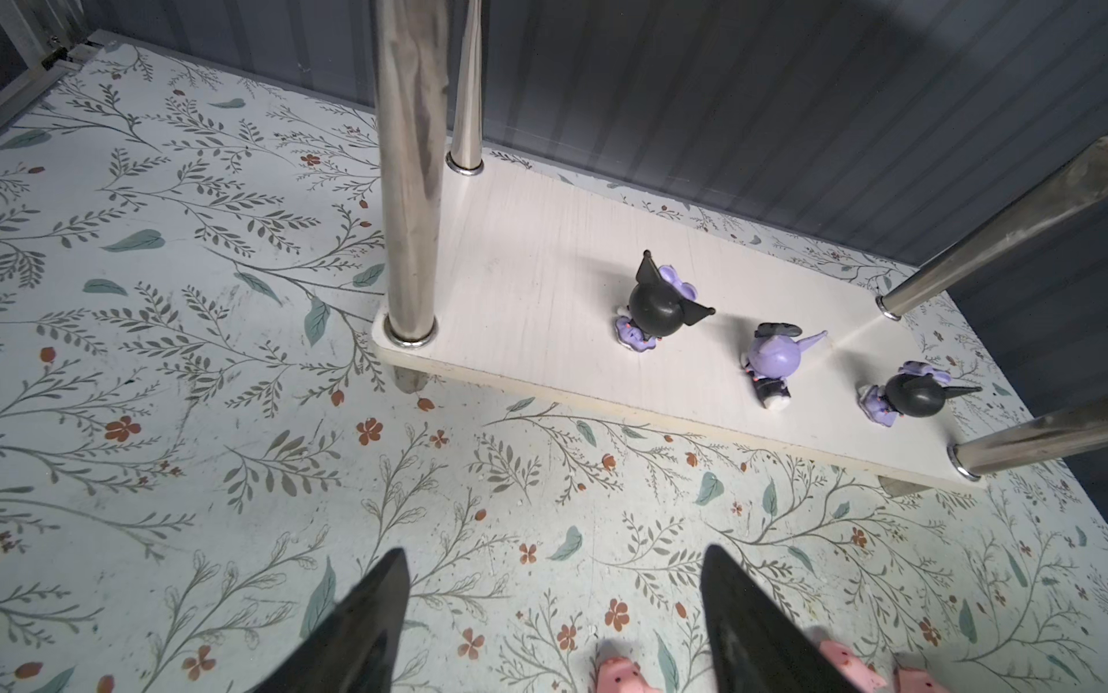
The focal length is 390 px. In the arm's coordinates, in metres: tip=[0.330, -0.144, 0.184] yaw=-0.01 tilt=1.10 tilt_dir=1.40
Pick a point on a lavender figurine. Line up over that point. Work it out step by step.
Lavender figurine: at (913, 393)
Going straight down, the gripper lands at: (465, 612)
Offset right in the picture ~ 0.305 m
Offset up in the picture ~ 0.125 m
Picture right, in the arm's axes = (cos(yaw), sin(yaw)) = (cos(-0.01), sin(-0.01)) = (1.000, -0.010)
Picture up, in the arm's axes = (-sin(yaw), cos(yaw)) = (0.010, 1.000)
Move = offset right * picture right + offset up * picture up = 0.305 * (1.000, -0.010) + 0.125 * (0.010, 1.000) = (0.306, 0.122) m
New position = tip + move = (0.330, -0.144) + (0.306, 0.122) = (0.636, -0.022) m
Distance to move = sqrt(0.306**2 + 0.122**2) = 0.329 m
Lined up already (within 0.02 m)? 0.329 >= 0.02, so no
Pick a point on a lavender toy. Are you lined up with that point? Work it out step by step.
Lavender toy: at (771, 362)
Going straight down, the gripper lands at: (465, 612)
Offset right in the picture ~ 0.188 m
Offset up in the picture ~ 0.137 m
Picture right, in the arm's axes = (cos(yaw), sin(yaw)) = (cos(-0.01), sin(-0.01)) = (1.000, -0.010)
Picture up, in the arm's axes = (-sin(yaw), cos(yaw)) = (0.010, 1.000)
Move = offset right * picture right + offset up * picture up = 0.188 * (1.000, -0.010) + 0.137 * (0.010, 1.000) = (0.189, 0.135) m
New position = tip + move = (0.330, -0.144) + (0.189, 0.135) = (0.519, -0.009) m
Distance to move = sqrt(0.189**2 + 0.135**2) = 0.232 m
Lined up (within 0.02 m)? 0.232 >= 0.02, so no
